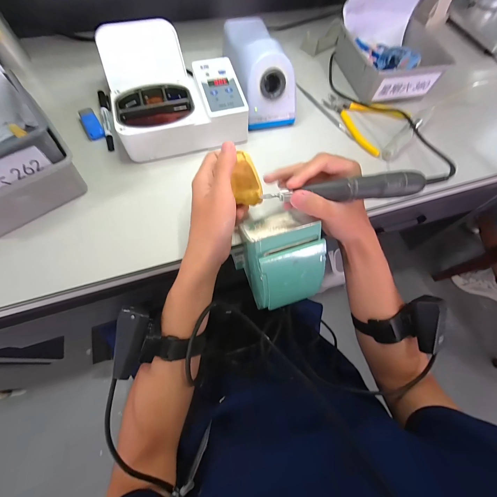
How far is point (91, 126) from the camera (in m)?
0.386
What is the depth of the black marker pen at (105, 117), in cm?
40.1
